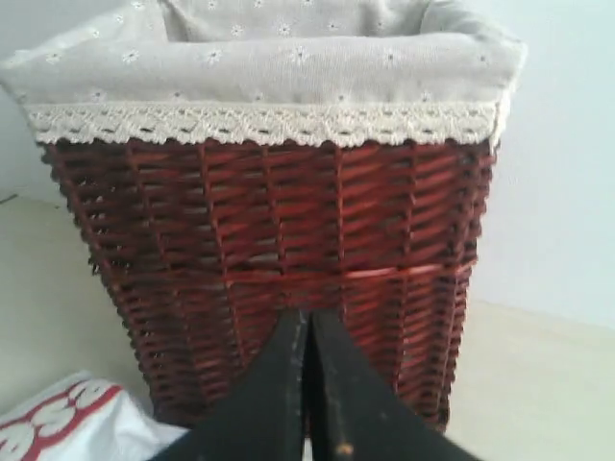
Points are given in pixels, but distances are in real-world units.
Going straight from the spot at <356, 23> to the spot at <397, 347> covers 11.7 inches.
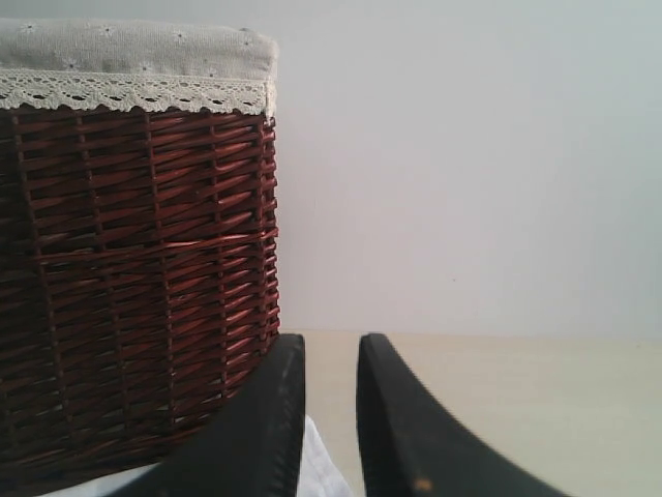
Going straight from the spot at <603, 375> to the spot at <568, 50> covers 13.7 inches.
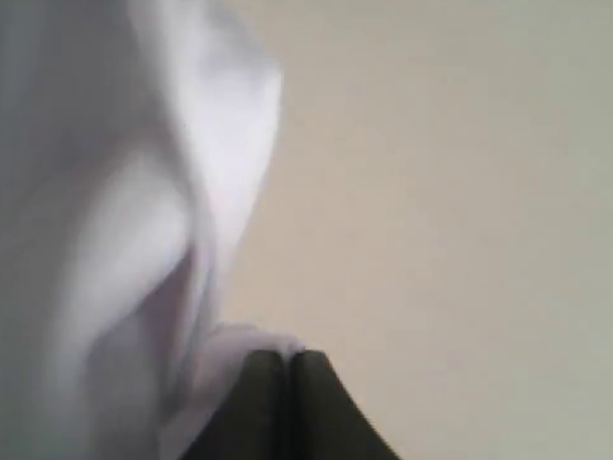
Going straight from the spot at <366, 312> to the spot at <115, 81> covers 4.1 inches.
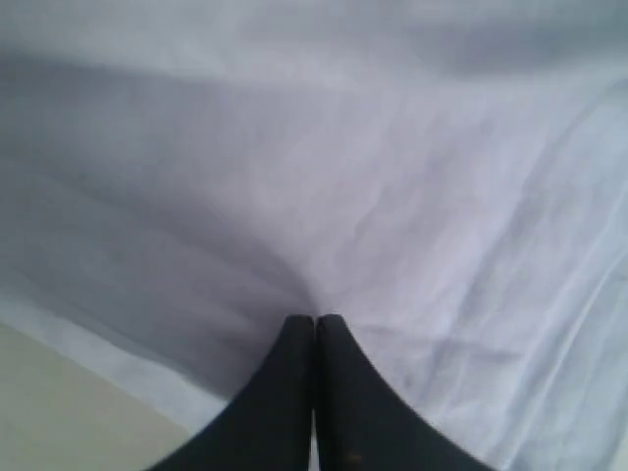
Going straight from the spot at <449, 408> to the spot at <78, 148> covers 4.9 inches.
